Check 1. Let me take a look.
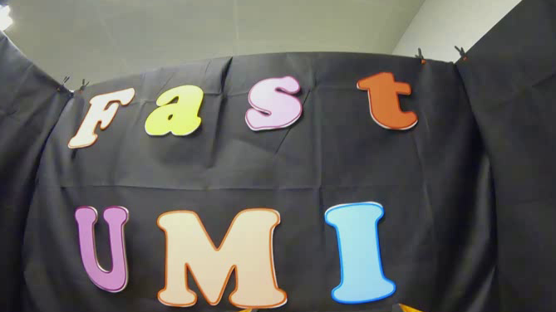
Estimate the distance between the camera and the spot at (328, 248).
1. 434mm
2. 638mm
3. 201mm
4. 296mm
2

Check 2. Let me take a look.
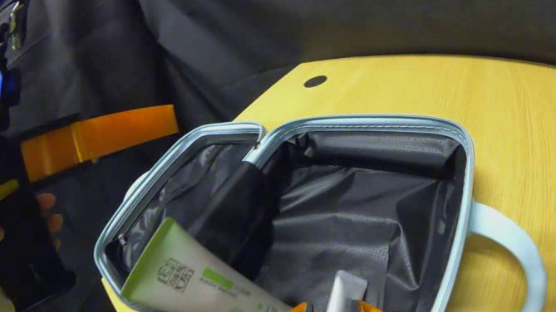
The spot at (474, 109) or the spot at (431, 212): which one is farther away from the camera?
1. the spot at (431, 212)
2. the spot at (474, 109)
2

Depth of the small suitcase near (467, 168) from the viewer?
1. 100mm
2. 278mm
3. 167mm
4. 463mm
3

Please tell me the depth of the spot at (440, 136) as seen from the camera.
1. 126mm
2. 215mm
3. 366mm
2

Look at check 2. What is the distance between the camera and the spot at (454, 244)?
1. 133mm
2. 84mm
1

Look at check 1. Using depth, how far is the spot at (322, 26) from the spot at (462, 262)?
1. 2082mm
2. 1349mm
1

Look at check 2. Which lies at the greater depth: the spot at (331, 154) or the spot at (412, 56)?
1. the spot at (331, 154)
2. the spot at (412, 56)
2

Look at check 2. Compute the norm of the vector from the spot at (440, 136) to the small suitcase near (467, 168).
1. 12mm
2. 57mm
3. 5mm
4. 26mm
2

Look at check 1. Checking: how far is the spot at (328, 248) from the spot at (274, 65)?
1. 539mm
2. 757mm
2

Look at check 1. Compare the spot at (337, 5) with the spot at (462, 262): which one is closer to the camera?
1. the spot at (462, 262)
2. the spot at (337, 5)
1

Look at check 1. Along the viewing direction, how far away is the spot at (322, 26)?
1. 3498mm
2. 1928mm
2

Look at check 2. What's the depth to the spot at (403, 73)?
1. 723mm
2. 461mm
2

